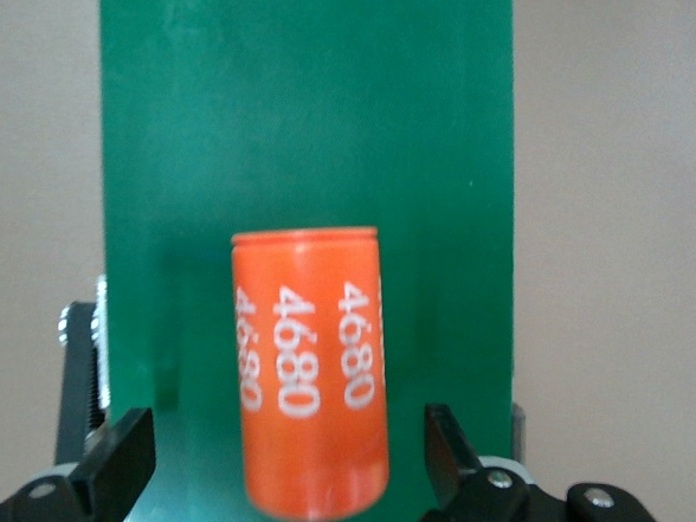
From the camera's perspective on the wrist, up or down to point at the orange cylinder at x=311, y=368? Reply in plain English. That's a move up.
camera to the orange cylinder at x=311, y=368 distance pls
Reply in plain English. Depth: 125 mm.
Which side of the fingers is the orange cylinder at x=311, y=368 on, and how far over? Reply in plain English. Approximately 8 mm right.
